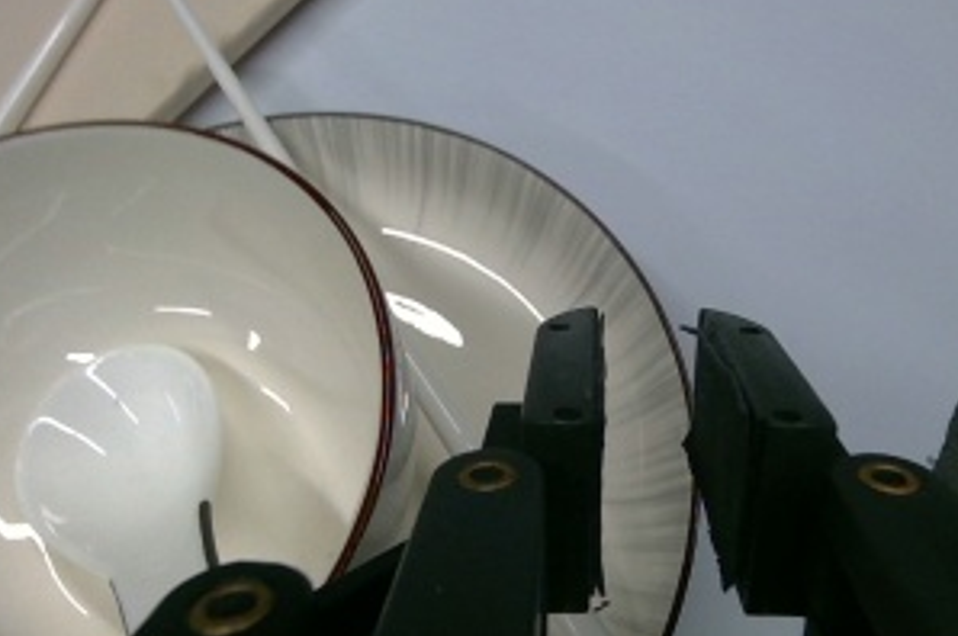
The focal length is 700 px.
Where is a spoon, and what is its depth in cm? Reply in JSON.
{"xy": [117, 464], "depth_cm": 14.8}
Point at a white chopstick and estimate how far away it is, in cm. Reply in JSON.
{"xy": [36, 75], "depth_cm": 22.2}
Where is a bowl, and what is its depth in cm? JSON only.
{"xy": [107, 239], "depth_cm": 14.0}
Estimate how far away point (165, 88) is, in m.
0.223
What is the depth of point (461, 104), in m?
0.226
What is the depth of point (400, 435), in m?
0.112
